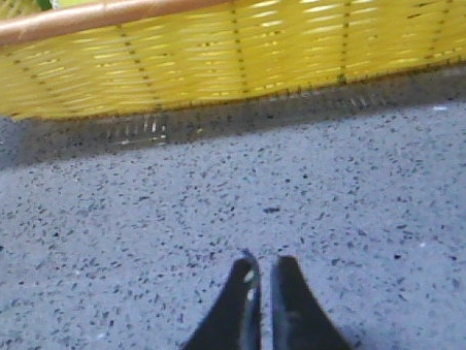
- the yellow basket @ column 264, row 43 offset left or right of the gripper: 0.4 centimetres right
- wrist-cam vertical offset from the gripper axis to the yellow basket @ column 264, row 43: 4.0 centimetres up
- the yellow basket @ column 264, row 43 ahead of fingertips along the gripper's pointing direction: 12.1 centimetres
